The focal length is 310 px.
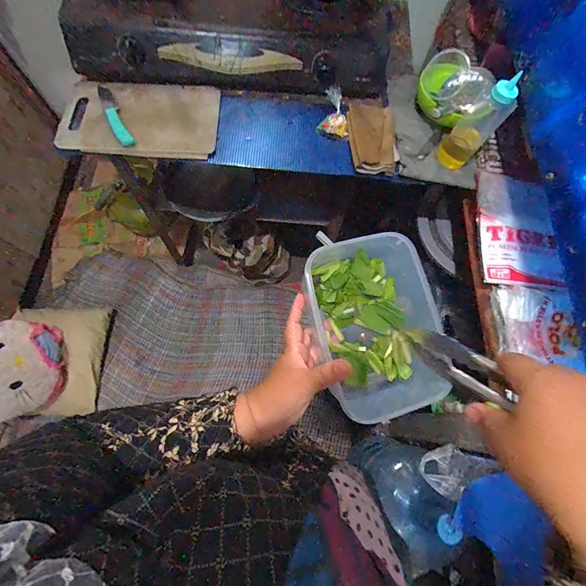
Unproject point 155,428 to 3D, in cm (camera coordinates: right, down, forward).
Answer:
(-13.3, 13.1, 29.9)

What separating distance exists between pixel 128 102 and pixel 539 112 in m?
0.801

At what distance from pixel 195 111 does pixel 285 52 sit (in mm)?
244

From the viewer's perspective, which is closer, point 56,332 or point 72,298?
point 56,332

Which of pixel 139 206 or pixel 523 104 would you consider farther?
pixel 139 206

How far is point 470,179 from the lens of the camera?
679 millimetres

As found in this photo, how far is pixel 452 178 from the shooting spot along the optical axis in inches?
26.73

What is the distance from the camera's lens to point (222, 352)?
47.49 inches

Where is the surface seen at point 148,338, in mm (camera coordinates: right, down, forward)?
(-580, 181, 1236)

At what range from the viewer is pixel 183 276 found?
1312 millimetres

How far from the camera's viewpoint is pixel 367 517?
307 millimetres

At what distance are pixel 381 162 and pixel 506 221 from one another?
10.96 inches

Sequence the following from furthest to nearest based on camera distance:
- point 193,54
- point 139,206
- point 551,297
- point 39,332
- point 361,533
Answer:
point 139,206 → point 39,332 → point 193,54 → point 551,297 → point 361,533

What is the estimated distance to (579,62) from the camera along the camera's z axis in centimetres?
44.9

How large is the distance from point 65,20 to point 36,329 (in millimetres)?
875

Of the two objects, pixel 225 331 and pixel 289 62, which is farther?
pixel 225 331

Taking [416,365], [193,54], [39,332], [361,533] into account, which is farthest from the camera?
[39,332]

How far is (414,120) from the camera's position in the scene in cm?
71.3

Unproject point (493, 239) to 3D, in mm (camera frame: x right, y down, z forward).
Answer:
(404, -108, 621)

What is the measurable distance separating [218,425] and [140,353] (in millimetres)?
1057

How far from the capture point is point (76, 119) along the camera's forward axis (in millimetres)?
657

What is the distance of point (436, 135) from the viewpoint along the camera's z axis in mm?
706

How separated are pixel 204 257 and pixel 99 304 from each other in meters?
0.466
